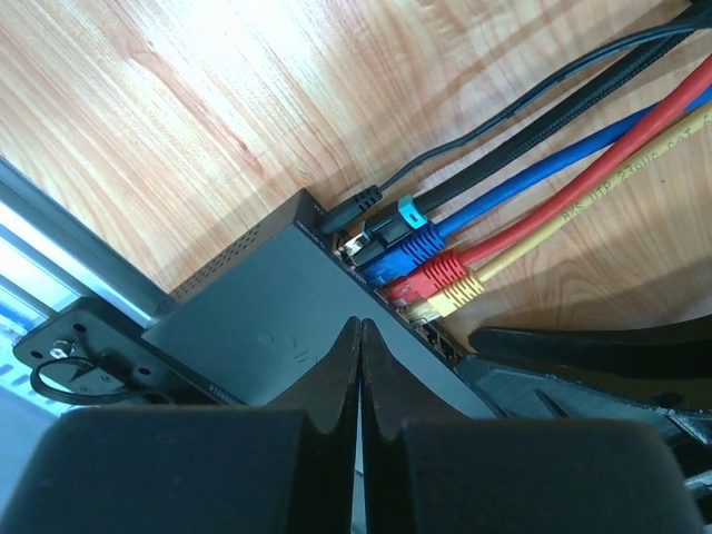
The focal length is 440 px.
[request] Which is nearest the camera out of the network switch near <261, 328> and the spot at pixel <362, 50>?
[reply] the spot at pixel <362, 50>
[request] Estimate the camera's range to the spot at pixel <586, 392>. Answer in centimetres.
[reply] about 16.8 centimetres
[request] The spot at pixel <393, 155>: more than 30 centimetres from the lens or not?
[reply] no
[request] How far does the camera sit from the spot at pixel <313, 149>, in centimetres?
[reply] about 16.1 centimetres
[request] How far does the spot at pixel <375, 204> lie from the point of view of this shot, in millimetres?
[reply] about 174 millimetres
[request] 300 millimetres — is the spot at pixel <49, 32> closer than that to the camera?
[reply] yes
